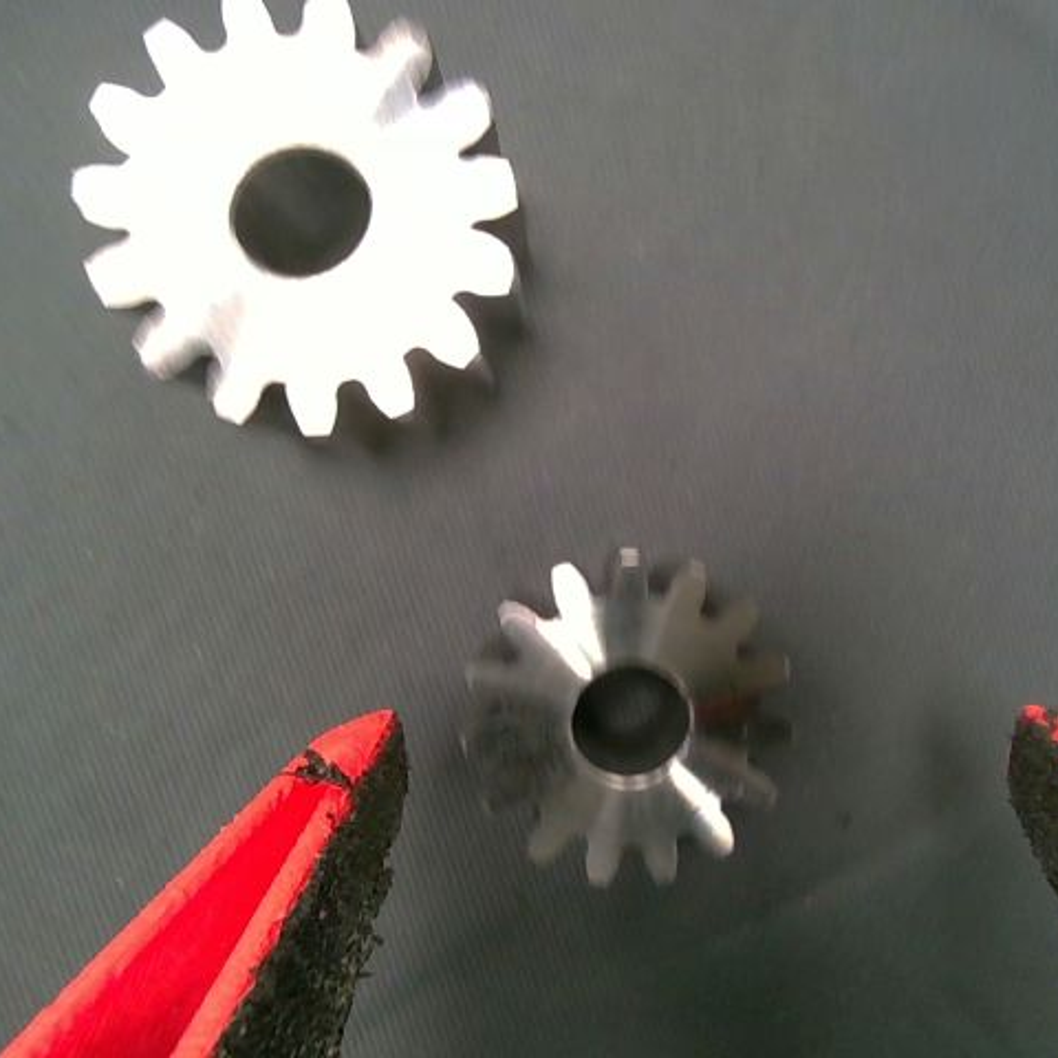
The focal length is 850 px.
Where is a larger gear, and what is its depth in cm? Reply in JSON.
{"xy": [298, 219], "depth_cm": 10.4}
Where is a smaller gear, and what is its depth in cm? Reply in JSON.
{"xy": [629, 715], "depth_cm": 11.8}
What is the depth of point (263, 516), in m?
0.123
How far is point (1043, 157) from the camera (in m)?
0.129
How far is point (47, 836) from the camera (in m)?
0.122
